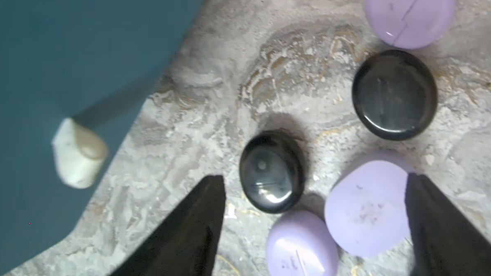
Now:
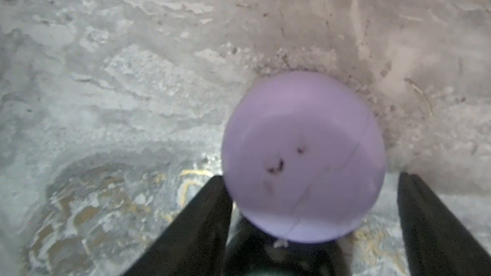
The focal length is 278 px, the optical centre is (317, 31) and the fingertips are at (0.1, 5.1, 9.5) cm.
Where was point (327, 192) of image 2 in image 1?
[422, 7]
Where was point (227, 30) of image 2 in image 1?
out of view
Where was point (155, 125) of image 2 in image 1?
[324, 5]
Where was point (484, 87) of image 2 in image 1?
out of view
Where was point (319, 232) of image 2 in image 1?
[415, 38]
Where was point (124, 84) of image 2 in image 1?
out of view
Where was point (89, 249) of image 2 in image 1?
[275, 85]
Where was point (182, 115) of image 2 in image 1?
out of view
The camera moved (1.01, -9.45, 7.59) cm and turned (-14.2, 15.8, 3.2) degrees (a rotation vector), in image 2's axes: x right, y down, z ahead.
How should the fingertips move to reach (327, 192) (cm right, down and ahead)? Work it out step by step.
In image 1: (422, 7)
Lens distortion: small
Without the rotation = (422, 7) rotated by (14.2, -15.8, -3.2) degrees = (340, -66)
Shift in y = -66 - 192 = -258 px
Pixels from centre = -66 - 31 = -97 px
Depth = (focal length * move down - pixels from centre * move ahead) / shift = (278 * (-9.45) - (-97) * 7.59) / (-258) = (-2627.1 - (-736.23)) / (-258) = -1890.87 / (-258) = 7.3 cm
Right of the camera: about 0.3 cm
Down from the camera: about 4.0 cm
From the fingertips = (right, down, depth) - fingertips = (0.3, 4.0, 7.3) - (0.1, 5.1, 9.5) = (0.2, -1.1, -2.2) cm
Between the fingers? no
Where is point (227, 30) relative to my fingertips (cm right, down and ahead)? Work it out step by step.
In image 1: out of view, so can't triangulate
Estimated depth: about 9.3 cm
Right of the camera = (x - centre x) * depth / focal length = (227 - 317) * 9.3 / 278 = -3.0 cm
Down from the camera = (y - centre y) * depth / focal length = (30 - 31) * 9.3 / 278 = 0.0 cm
From the fingertips = (right, down, depth) - fingertips = (-3.0, 0.0, 9.3) - (0.1, 5.1, 9.5) = (-3.1, -5.1, -0.2) cm
Between the fingers? no
